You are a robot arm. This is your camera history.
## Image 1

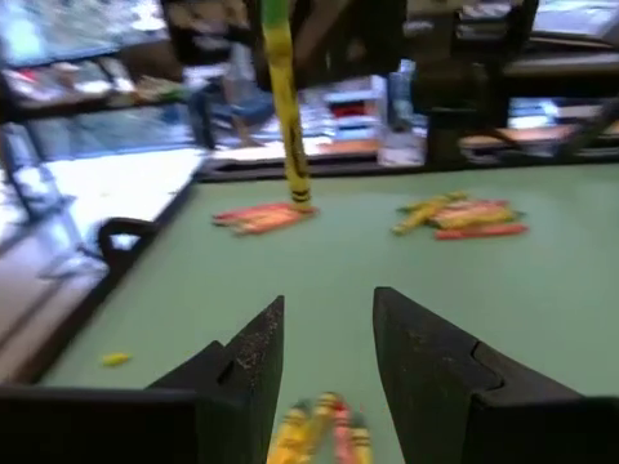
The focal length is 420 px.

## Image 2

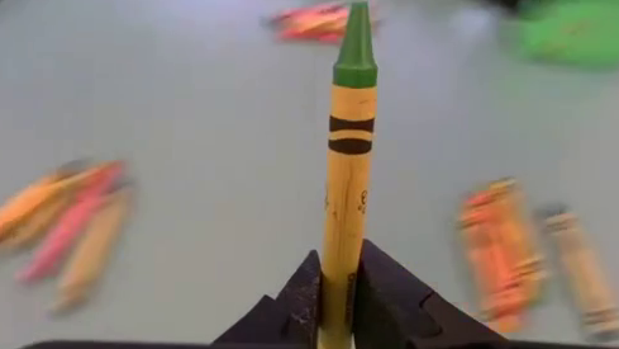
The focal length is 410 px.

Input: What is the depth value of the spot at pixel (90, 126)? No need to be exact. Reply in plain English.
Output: Estimated at 0.3 m.
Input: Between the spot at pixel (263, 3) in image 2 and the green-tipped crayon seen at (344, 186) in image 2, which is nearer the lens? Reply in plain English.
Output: That would be the green-tipped crayon seen at (344, 186) in image 2.
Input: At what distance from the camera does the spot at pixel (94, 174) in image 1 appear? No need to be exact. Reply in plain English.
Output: It's 3.2 m away.
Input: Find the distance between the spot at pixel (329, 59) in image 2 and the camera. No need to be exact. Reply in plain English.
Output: Looks like 0.4 m.
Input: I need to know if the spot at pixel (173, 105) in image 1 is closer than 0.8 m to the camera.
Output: no
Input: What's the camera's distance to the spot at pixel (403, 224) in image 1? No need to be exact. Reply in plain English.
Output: About 0.5 m from the camera.
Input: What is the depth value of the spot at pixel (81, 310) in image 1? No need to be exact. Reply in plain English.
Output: I'd estimate 0.4 m.
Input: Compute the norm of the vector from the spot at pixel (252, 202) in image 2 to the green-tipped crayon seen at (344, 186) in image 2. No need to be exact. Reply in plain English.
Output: About 0.2 m, straight-line.
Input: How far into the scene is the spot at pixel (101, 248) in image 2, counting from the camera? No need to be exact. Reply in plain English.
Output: It's 0.2 m away.
